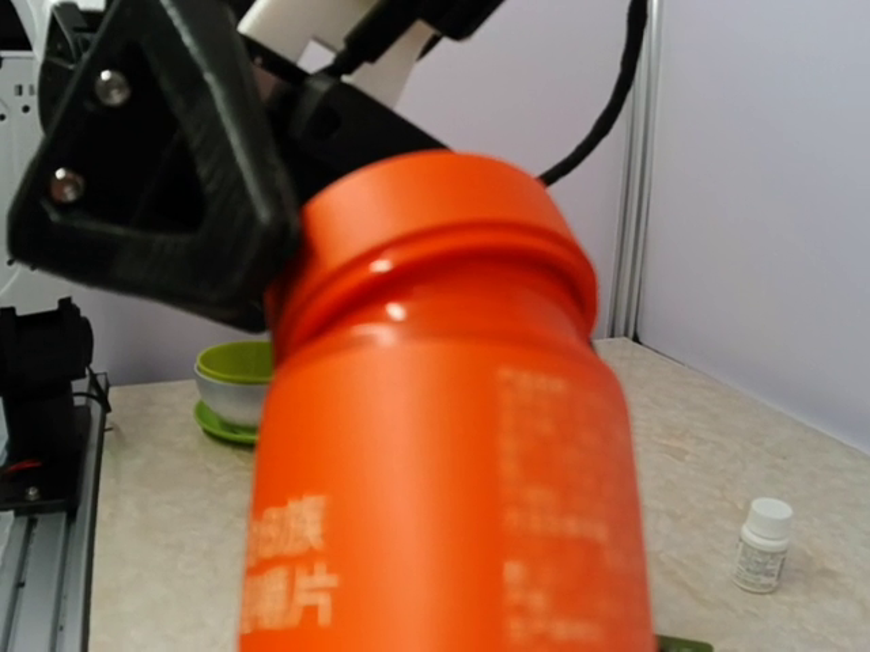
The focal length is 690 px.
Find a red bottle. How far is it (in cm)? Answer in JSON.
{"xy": [445, 508], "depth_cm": 6.4}
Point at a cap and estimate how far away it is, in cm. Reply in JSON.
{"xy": [768, 519], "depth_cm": 41.6}
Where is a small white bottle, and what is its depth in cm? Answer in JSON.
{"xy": [763, 546], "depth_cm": 41.7}
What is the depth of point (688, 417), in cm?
72.1
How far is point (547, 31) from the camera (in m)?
0.889
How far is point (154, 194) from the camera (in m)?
0.134
